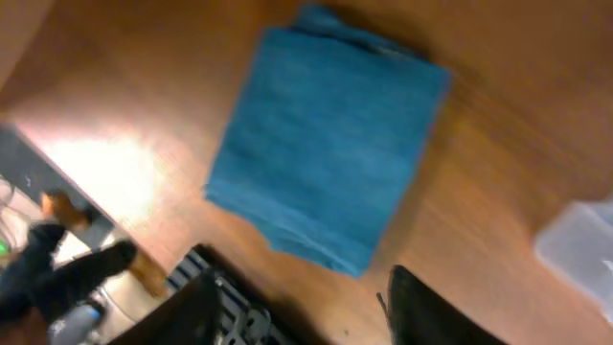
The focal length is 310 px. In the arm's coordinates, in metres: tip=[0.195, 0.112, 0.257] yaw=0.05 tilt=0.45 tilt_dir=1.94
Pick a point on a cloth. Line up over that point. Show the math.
Cloth: at (327, 135)
Where the gripper would land: (340, 200)
Offset right in the picture ≈ -0.014 m
Offset up in the picture ≈ 0.065 m
Picture right, in the arm's axes = (cos(yaw), sin(yaw)) = (cos(0.05), sin(0.05)) = (0.999, 0.050)
Picture up, in the arm's axes = (-sin(yaw), cos(yaw)) = (-0.050, 0.999)
Move = offset right * picture right + offset up * picture up = -0.014 * (0.999, 0.050) + 0.065 * (-0.050, 0.999) = (-0.017, 0.064) m
Goal = tip + move = (0.195, 0.112) + (-0.017, 0.064) = (0.178, 0.176) m
Length of the move = sqrt((-0.017)^2 + 0.064^2) = 0.066 m
Lined up to begin with (within 0.02 m)? 0.066 >= 0.02, so no
